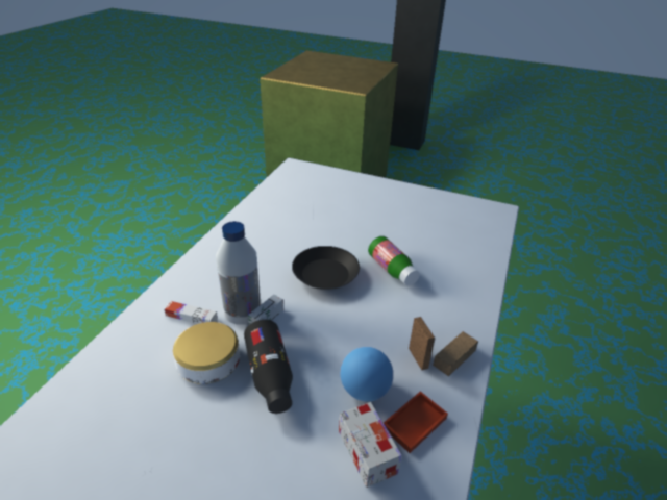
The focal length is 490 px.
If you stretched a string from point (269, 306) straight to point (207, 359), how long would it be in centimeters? 13.0
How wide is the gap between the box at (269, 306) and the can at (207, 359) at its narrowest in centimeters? 3.6
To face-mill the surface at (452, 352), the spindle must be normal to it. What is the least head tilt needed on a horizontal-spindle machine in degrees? 90
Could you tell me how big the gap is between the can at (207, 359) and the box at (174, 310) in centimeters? 1.9
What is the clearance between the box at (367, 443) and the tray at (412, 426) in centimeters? 1.0
